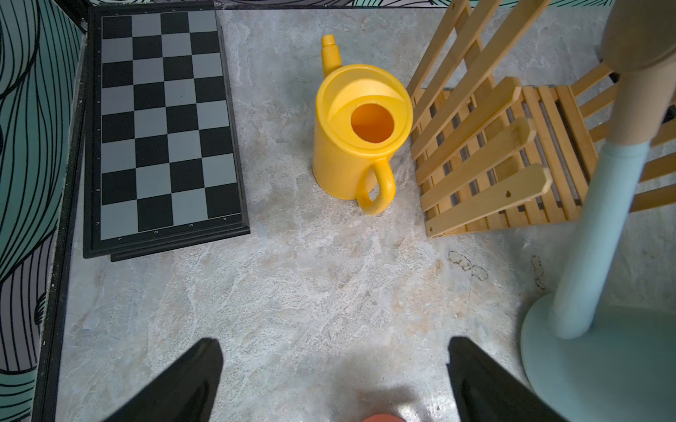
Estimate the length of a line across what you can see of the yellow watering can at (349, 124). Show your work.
Actual size ≈ 8.9 cm
Edge pixels: (315, 121), (410, 130)
Size in pixels = √((410 − 315)² + (130 − 121)²) = 95 px
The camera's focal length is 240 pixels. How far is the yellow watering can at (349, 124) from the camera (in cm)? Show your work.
Distance = focal length × actual size ÷ size in pixels = 240 × 8.9 ÷ 95 = 22.5 cm
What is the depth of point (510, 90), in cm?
18.3
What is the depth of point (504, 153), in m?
0.193
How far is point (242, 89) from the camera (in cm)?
35.0
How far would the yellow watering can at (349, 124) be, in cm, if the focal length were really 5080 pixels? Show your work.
Distance = focal length × actual size ÷ size in pixels = 5080 × 8.9 ÷ 95 = 475.9 cm
